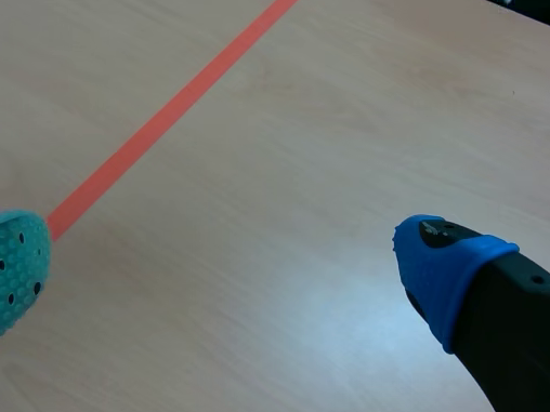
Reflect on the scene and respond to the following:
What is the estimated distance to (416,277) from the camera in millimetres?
101

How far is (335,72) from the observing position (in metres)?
0.44

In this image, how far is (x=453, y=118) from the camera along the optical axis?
43.0 cm

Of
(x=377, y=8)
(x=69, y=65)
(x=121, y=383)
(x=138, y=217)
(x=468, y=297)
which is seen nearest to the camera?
(x=468, y=297)

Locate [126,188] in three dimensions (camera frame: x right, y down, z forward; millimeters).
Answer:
(-120, -14, 339)

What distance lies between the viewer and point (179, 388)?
268 millimetres

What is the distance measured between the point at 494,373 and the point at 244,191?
0.28 meters

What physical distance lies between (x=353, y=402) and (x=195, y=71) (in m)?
0.33

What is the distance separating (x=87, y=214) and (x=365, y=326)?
226 mm

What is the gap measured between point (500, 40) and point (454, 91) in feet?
0.41

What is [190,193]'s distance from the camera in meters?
0.34

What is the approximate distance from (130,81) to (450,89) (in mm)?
326

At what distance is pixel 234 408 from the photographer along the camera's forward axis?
266 mm

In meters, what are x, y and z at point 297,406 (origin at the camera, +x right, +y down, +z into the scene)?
(0.014, 0.131, 0.273)

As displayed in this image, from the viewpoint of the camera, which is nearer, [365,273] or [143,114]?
[365,273]

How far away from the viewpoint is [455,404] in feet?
0.94

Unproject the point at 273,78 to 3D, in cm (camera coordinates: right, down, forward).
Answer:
(-0.2, -12.7, 42.6)

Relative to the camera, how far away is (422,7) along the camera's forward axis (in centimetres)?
52.5

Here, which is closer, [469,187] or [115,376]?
[115,376]

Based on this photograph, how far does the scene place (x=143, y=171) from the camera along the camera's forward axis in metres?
0.35

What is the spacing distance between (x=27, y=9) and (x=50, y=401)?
0.39 metres

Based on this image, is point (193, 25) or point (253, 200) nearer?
point (253, 200)

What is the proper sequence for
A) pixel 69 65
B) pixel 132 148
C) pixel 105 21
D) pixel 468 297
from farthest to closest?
pixel 105 21 > pixel 69 65 > pixel 132 148 > pixel 468 297
